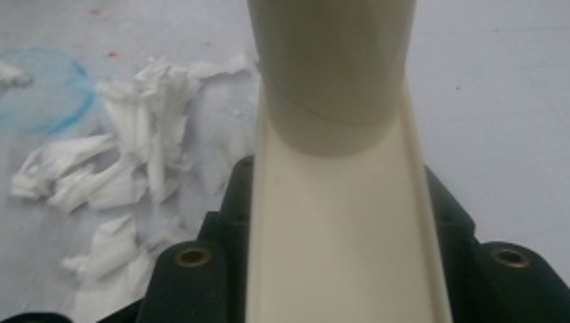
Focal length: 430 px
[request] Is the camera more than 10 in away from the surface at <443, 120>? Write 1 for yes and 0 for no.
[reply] 0
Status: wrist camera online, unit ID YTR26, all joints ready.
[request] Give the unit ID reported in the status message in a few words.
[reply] Unit ID YTR26
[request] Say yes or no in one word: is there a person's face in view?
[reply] No
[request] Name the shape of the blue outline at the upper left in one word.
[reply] Round
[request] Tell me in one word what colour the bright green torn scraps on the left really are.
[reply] White
